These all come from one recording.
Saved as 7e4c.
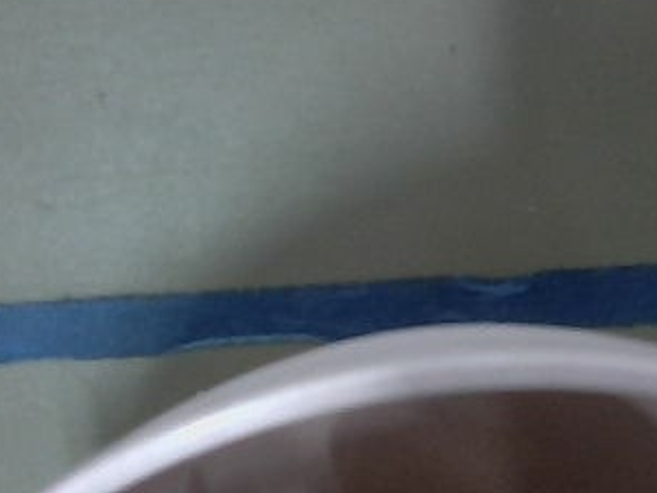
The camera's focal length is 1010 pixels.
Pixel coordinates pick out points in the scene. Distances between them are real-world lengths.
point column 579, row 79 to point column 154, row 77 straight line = 63 millimetres
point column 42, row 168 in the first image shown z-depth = 156 millimetres
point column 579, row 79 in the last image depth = 150 millimetres
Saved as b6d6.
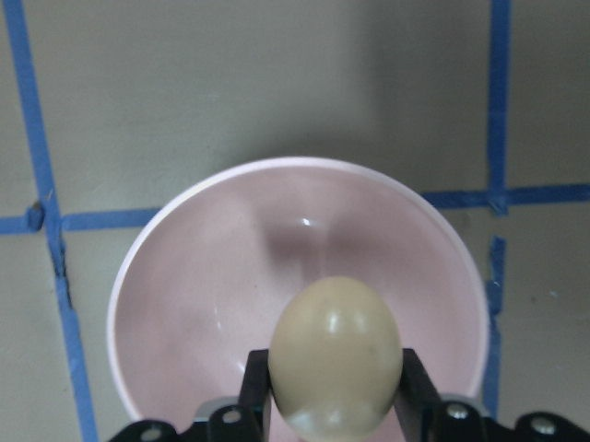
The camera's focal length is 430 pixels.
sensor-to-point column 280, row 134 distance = 223 millimetres
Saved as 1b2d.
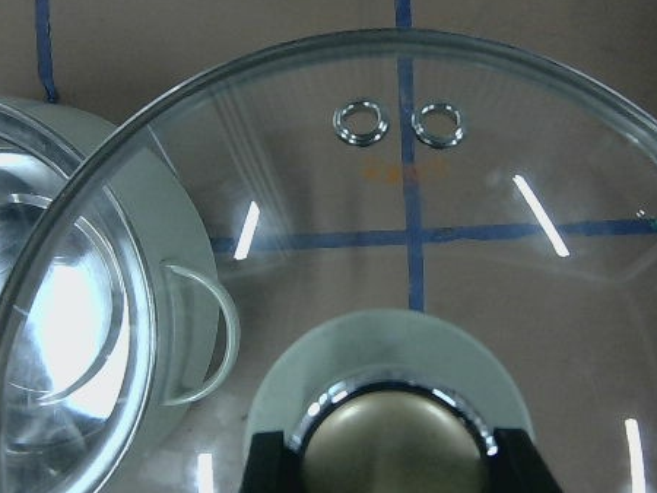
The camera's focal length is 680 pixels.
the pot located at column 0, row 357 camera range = 209 millimetres
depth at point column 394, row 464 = 143 millimetres
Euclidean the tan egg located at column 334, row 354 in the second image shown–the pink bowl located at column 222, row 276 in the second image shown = 99 millimetres
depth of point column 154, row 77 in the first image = 152 millimetres
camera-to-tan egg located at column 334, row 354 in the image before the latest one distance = 135 millimetres
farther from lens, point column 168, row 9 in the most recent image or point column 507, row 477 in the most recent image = point column 168, row 9 in the most recent image
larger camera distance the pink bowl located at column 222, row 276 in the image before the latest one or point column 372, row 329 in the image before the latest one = the pink bowl located at column 222, row 276 in the image before the latest one
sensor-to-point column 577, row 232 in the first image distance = 153 millimetres
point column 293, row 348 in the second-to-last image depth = 139 millimetres
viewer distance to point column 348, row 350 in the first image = 152 millimetres
